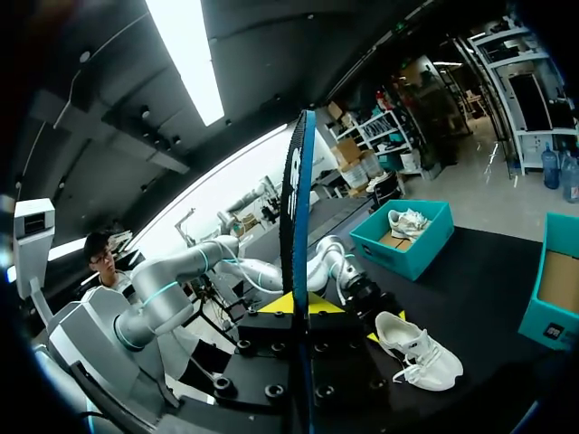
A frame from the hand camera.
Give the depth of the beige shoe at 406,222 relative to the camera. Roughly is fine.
Approximately 2 feet.
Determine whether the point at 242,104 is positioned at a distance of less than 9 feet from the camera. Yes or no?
No.
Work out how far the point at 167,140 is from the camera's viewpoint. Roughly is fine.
Approximately 9 feet.
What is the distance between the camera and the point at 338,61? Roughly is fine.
Approximately 9 feet.
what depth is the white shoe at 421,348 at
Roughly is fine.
Approximately 1 foot.
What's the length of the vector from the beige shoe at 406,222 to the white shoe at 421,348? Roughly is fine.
Approximately 2 feet.
